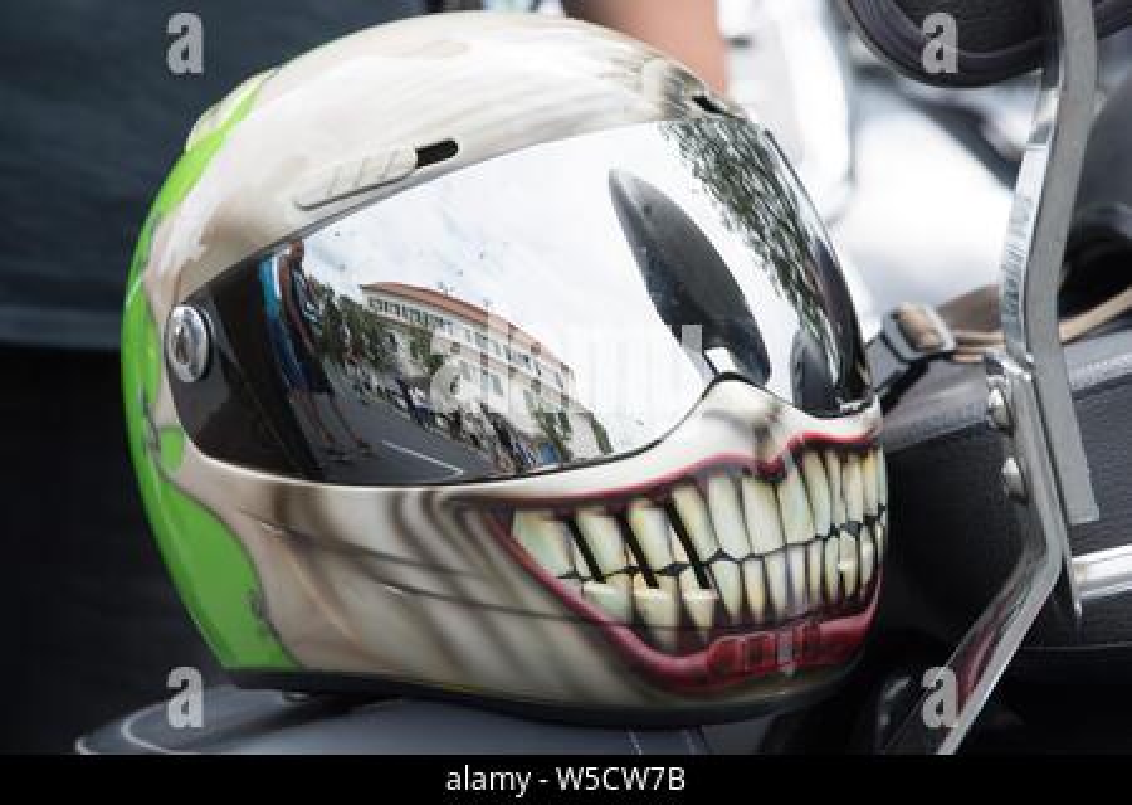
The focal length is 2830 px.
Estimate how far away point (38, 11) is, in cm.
136.2
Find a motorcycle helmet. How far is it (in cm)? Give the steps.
Location: (501, 383)
Edges: (162, 194), (879, 587)
Apparent size = sqrt((879 - 162)^2 + (587 - 194)^2) = 818 px
True size ≈ 32.0 cm
Distance from the camera = focal length * true size / apparent size = 2830 * 32.0 / 818 = 110.7 cm
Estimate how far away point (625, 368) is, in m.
1.086
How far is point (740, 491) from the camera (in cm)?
108.4
